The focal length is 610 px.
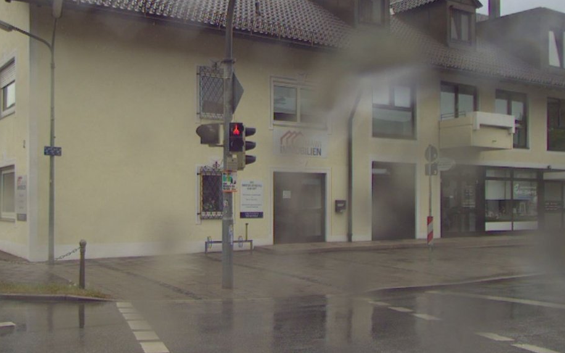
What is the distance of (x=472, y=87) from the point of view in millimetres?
25157

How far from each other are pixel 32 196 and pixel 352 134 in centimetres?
1094

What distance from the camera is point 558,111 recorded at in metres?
30.2

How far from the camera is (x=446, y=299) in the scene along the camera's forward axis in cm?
1736

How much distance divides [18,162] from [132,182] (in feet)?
9.83

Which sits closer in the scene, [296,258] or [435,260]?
[296,258]

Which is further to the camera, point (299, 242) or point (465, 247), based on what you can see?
point (465, 247)

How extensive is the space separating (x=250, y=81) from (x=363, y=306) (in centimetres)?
817

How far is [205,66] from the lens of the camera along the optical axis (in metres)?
17.3

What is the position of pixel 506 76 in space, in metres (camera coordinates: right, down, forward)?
(8.03, -3.50, 24.47)

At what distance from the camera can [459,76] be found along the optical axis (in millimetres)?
24559

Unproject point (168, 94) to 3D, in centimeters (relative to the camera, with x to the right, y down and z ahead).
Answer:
(-315, -218, 1644)

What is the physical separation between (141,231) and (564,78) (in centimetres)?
1952

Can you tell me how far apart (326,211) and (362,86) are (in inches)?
170

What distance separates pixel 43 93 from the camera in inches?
557

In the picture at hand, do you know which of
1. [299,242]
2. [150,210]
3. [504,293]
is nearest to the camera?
[504,293]

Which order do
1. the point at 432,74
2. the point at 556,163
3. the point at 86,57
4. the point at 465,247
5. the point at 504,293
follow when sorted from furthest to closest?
the point at 556,163, the point at 432,74, the point at 465,247, the point at 86,57, the point at 504,293

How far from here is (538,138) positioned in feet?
91.0

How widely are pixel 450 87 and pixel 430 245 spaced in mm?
8671

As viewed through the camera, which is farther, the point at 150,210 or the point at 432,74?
the point at 432,74

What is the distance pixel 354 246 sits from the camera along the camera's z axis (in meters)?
19.0

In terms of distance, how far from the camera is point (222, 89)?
1186 centimetres

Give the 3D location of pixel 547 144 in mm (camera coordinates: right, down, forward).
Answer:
(10917, -1243, 28284)
